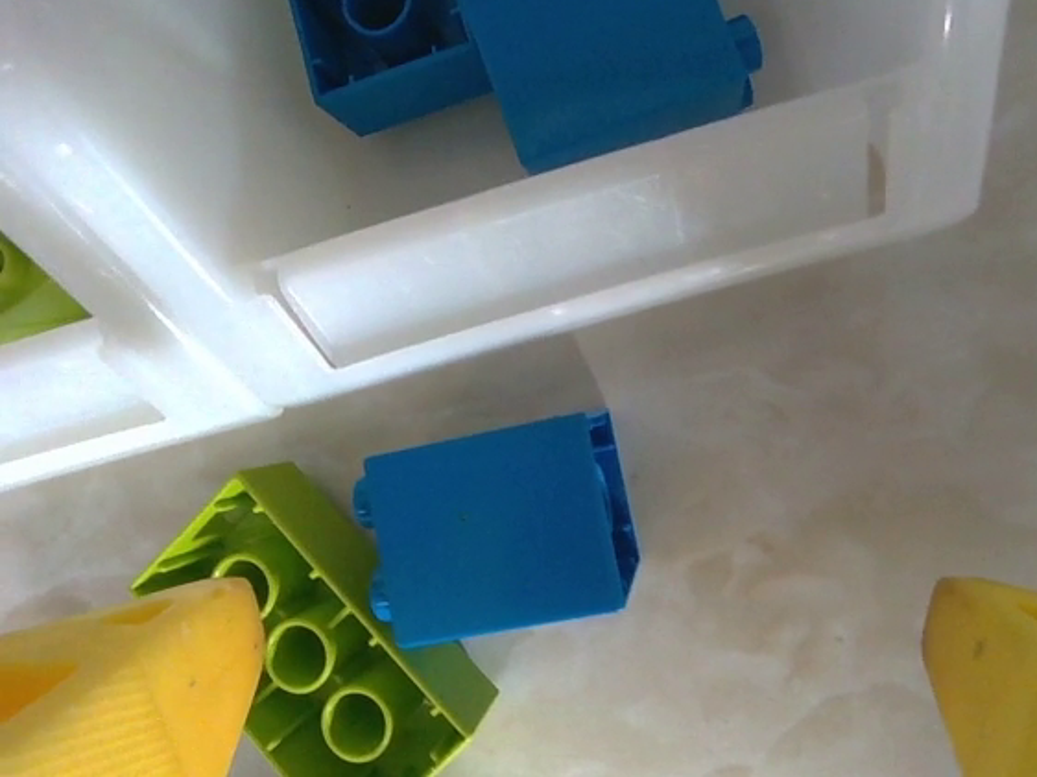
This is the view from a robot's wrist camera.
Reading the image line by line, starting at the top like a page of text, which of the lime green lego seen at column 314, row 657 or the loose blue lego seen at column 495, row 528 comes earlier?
the loose blue lego
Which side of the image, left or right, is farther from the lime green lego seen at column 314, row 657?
right
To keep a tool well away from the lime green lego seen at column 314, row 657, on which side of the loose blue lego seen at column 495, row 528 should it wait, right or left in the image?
right
